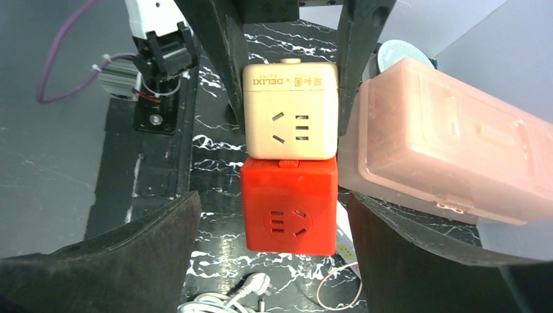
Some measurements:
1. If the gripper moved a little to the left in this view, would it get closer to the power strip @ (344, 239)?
no
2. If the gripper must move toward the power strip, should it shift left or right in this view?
right
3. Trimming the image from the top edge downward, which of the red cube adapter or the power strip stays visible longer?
the power strip
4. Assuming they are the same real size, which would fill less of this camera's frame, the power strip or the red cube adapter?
the power strip
